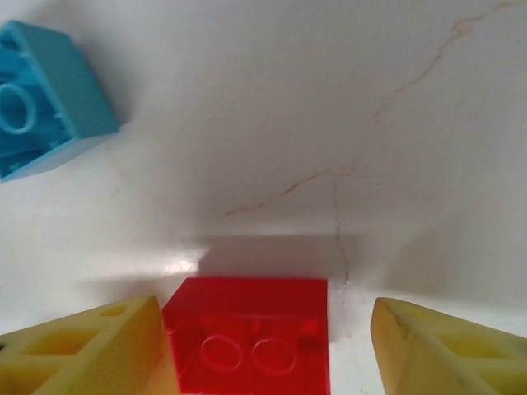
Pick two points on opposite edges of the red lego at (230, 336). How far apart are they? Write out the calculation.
True span ≈ 4.7 cm
Edges: (169, 336), (327, 336)
Span in pixels = 327 - 169 = 158 px
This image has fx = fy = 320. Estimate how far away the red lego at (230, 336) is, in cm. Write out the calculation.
Depth = focal length · true span / span in pixels = 320 · 4.7 / 158 = 9.5 cm
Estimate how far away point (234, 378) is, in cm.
9.9
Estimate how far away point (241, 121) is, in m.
0.097
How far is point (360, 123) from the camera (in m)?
0.091
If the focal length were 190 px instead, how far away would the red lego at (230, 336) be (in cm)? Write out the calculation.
Depth = focal length · true span / span in pixels = 190 · 4.7 / 158 = 5.7 cm
